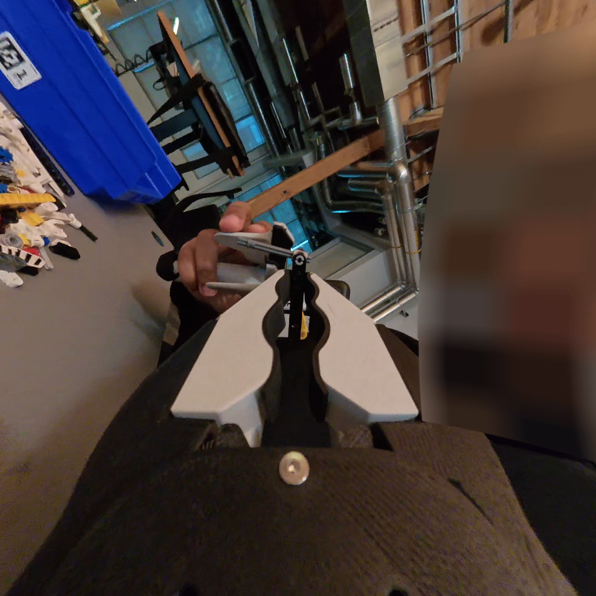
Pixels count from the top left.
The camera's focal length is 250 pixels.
Q: Looking at this photo, what's the depth of the surface at column 63, row 229 in mm? Format: JSON
A: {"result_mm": 238}
Q: how far is the surface at column 386, row 64 from the surface at column 89, row 193 in real life
Measure in mm. Format: JSON
A: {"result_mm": 2835}
Q: How far away from the viewer does the surface at column 223, row 417 sit in mm? Format: JSON
A: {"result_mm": 64}
Q: Estimate the real-world distance between the surface at column 287, row 181 and the surface at column 92, row 342. Measure in mm. Format: JSON
A: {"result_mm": 2917}
Q: Work out how far the surface at column 223, row 417 is from the surface at column 63, row 229. Measure in mm. Format: JSON
A: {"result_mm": 286}
Q: How far off is the surface at column 219, row 292 from whoever took this picture in mm? Format: JSON
A: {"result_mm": 256}
Q: Is the surface at column 89, row 193 nearer to the camera than the surface at column 92, row 342, or the other way round? Format: JSON
A: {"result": "surface at column 92, row 342"}
